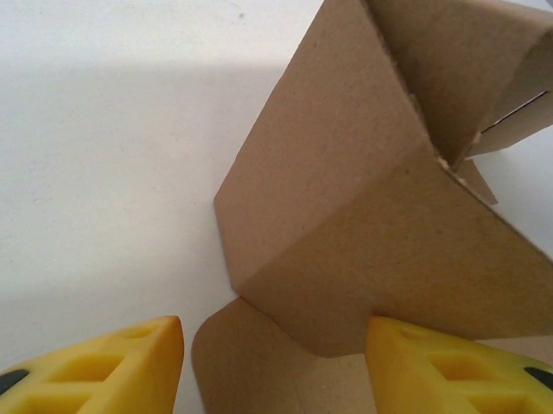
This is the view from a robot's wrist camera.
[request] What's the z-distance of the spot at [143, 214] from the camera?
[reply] I'd say 5.1 inches.
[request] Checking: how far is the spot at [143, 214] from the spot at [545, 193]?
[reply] 10.9 inches or so.
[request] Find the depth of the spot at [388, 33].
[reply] 2.5 inches, roughly.
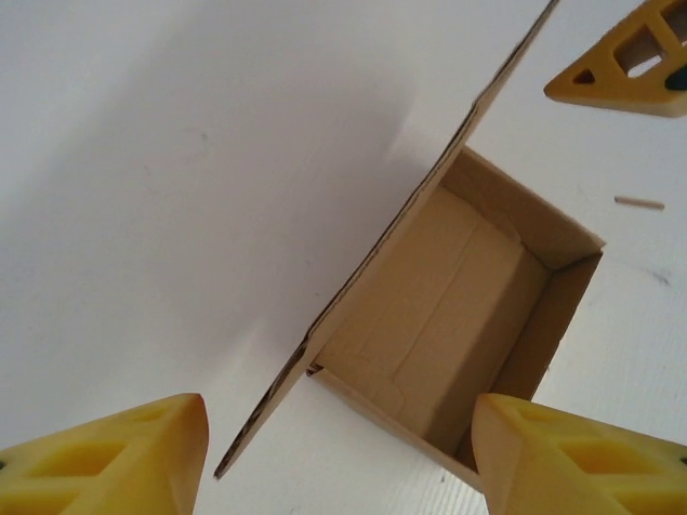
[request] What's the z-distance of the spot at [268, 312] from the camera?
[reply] I'd say 9.4 inches.
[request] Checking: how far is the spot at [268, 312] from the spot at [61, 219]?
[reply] 4.9 inches or so.
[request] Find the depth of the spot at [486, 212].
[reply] 10.7 inches, roughly.
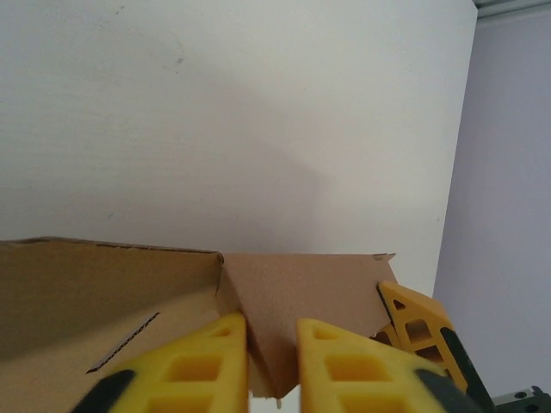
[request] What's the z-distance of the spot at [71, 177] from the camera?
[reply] I'd say 6.6 inches.
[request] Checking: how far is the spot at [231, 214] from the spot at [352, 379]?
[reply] 7.1 inches or so.
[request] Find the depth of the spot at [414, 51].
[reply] 16.0 inches, roughly.
